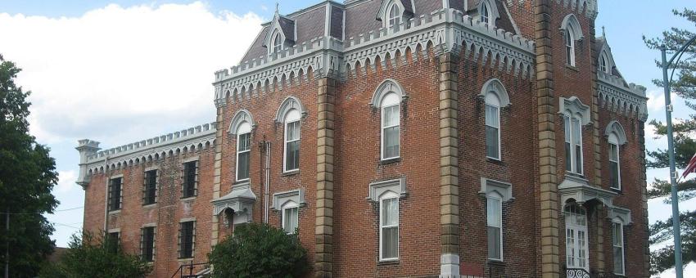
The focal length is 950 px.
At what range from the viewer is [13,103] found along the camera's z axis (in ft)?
152

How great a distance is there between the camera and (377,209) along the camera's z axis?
105 feet

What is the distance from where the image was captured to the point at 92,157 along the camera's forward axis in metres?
51.3

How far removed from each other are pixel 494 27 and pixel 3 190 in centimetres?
2359

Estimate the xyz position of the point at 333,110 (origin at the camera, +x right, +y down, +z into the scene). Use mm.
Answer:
(-514, -1013, 33969)

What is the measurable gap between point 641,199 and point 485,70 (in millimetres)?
11266

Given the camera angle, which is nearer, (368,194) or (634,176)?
(368,194)

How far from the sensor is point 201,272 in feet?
124

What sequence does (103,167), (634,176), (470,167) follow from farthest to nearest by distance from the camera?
(103,167) > (634,176) > (470,167)

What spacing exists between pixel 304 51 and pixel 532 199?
987cm

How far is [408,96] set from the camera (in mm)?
31984

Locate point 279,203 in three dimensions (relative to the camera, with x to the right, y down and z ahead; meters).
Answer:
(-2.53, 2.38, 35.09)

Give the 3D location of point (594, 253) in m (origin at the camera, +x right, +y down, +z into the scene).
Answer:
(9.09, 4.25, 35.00)

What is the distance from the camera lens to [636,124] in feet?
132

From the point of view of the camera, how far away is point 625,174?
3878cm

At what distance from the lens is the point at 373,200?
32188 millimetres

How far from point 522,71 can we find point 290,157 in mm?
9026

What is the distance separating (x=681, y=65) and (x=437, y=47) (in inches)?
766

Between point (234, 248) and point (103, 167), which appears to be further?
point (103, 167)

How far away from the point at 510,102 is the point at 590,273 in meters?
7.04

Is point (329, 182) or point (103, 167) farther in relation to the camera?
point (103, 167)

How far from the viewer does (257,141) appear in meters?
36.4

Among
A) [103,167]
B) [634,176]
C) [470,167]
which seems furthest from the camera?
[103,167]
